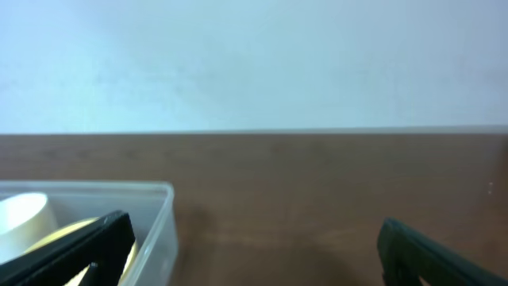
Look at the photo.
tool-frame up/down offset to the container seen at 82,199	down by 12 cm
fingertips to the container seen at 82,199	30 cm
